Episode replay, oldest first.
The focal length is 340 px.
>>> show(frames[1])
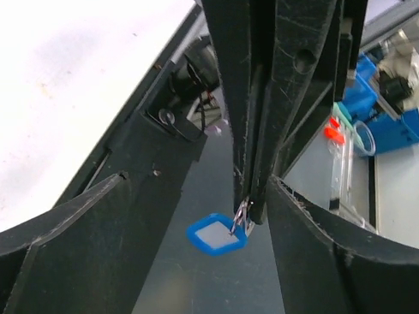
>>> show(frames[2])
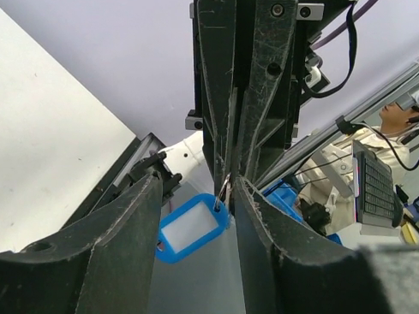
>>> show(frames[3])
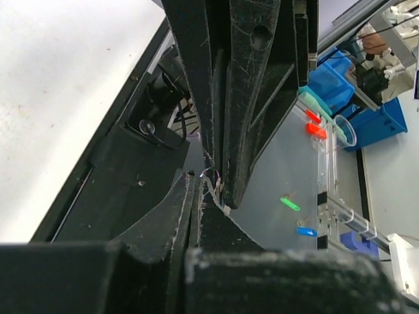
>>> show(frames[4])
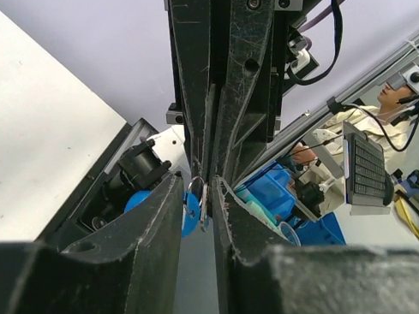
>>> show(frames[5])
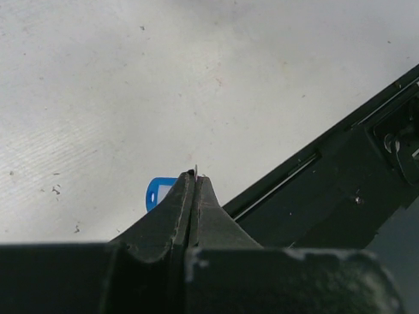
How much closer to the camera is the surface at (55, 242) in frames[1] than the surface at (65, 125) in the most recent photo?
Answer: 254 mm.
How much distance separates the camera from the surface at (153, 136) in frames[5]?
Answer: About 366 mm.
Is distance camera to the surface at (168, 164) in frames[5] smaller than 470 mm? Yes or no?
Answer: Yes.
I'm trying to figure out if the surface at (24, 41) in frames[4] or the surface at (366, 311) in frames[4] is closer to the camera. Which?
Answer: The surface at (366, 311) in frames[4].
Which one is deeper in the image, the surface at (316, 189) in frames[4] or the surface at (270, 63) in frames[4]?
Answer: The surface at (316, 189) in frames[4].
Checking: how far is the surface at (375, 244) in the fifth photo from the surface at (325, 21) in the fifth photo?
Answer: About 322 mm.
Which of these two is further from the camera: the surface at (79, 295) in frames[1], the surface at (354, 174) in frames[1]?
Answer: The surface at (354, 174) in frames[1].
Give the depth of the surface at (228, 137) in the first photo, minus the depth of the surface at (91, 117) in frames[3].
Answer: 140 mm.
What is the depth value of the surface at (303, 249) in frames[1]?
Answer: About 91 mm.
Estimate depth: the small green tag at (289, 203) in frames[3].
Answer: About 751 mm.
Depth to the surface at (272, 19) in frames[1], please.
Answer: About 140 mm.
